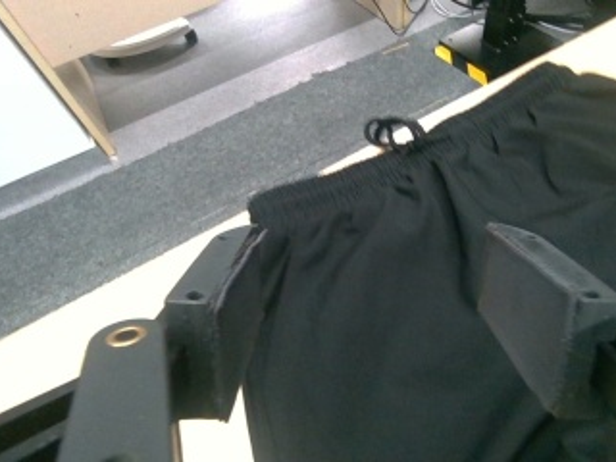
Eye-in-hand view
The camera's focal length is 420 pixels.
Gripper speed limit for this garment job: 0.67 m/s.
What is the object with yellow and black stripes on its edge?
A black base or stand
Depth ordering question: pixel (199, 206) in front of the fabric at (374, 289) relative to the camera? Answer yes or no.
No.
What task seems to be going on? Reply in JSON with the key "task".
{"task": "handling or folding a pair of black shorts on a table"}
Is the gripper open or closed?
The gripper is open.
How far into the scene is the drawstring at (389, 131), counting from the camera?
0.386 m.
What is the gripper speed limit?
0.67 m/s
